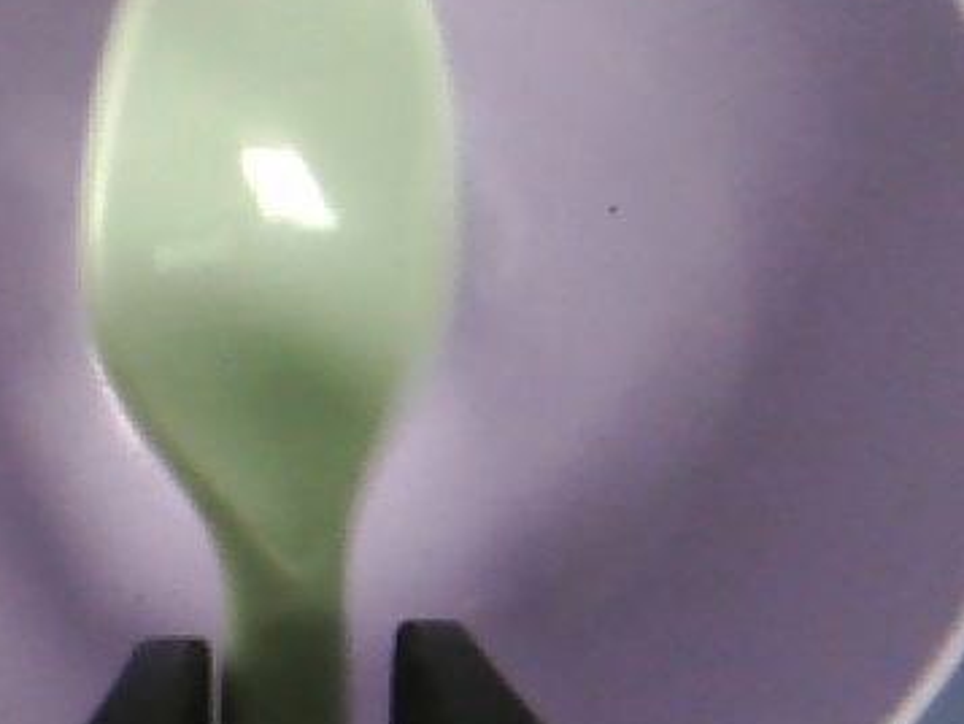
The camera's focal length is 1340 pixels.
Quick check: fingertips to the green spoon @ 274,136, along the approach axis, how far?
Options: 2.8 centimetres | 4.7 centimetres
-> 2.8 centimetres
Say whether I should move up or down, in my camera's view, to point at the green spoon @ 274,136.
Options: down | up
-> up
